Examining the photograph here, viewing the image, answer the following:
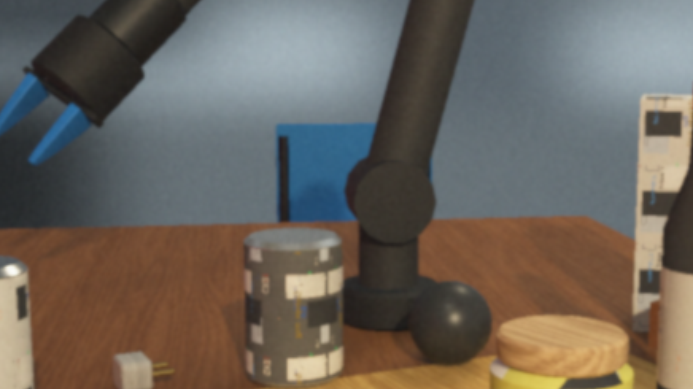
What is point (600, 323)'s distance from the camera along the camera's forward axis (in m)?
0.553

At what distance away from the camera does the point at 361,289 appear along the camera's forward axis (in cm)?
95.4

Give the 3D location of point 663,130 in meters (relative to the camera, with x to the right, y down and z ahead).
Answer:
(0.273, -0.055, 0.903)

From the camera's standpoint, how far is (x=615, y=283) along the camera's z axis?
112.4 cm

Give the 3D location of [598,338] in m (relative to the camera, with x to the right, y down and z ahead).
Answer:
(0.126, 0.072, 0.523)

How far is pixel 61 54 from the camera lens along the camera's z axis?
915 mm

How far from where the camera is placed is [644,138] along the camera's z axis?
90.8 centimetres

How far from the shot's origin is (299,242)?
0.777 m

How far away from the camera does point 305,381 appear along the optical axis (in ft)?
2.573

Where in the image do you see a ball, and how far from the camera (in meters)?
[450, 323], 0.809 meters

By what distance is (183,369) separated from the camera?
0.843 metres
